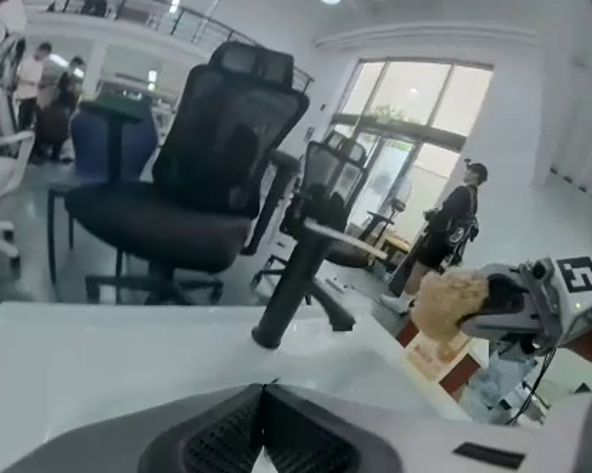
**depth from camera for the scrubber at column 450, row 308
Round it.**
20 centimetres.

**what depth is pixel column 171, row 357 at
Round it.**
20 centimetres.

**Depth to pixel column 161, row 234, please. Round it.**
47 centimetres.

